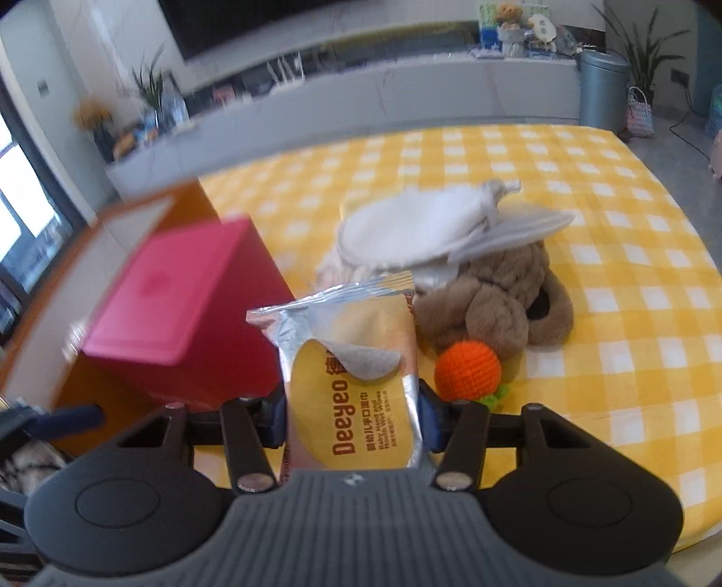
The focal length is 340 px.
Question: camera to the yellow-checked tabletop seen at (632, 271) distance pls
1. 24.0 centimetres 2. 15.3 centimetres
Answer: 1.

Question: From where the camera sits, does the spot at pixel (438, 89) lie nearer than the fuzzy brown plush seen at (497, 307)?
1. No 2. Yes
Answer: 1.

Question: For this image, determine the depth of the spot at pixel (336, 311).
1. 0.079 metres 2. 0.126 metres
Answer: 2.

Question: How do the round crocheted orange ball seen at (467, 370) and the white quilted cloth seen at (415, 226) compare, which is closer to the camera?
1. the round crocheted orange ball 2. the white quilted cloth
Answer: 1.

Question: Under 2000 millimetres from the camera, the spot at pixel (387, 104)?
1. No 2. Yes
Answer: 2.

